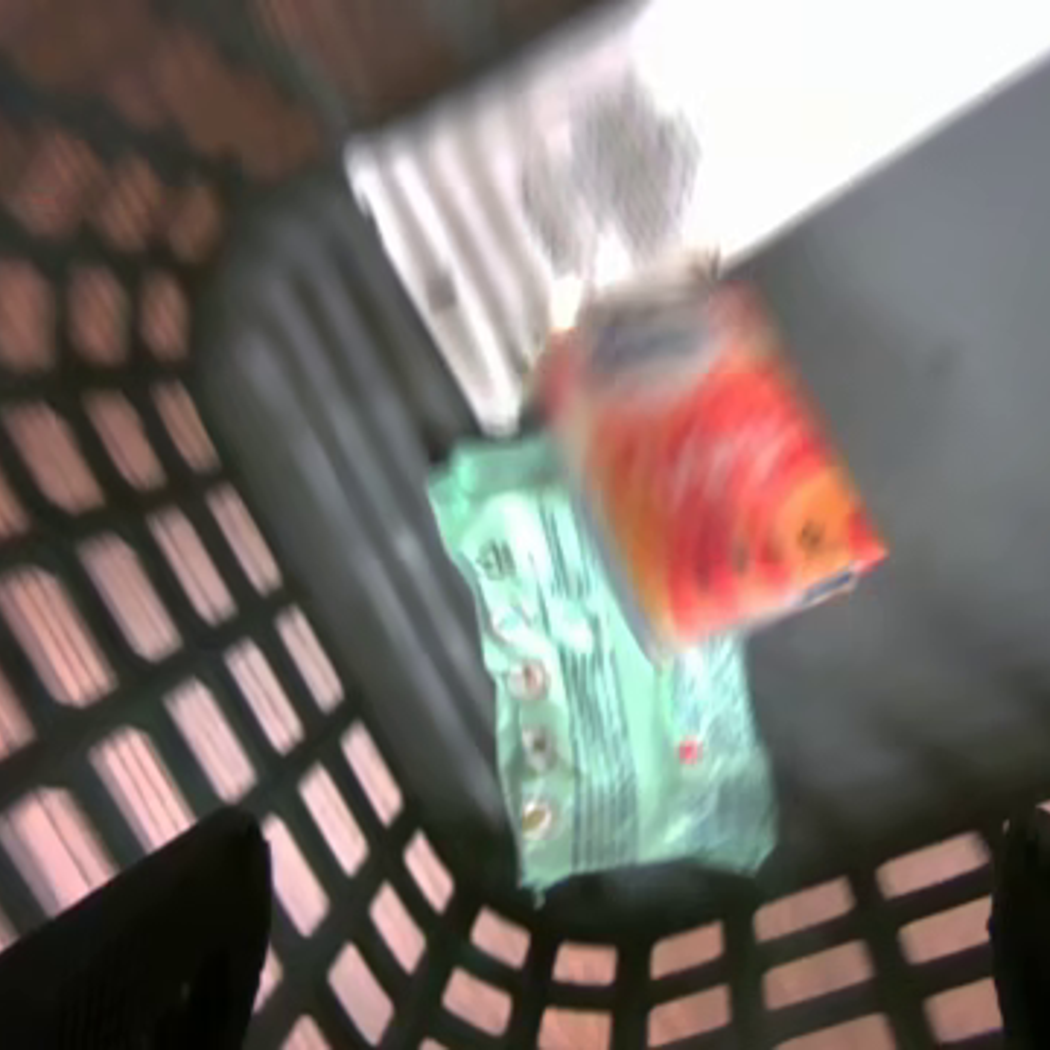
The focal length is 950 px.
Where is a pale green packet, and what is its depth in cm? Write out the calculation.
Position in the image: (631, 756)
Opposite edges: (561, 471), (656, 862)
Span in pixels = √((656 − 561)² + (862 − 471)²) = 402 px
Real span ≈ 10.7 cm
Distance = focal length × real span / span in pixels = 950 × 10.7 / 402 = 25.3 cm
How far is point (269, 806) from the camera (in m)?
0.21
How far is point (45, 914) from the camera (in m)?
0.15
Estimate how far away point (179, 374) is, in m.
0.24
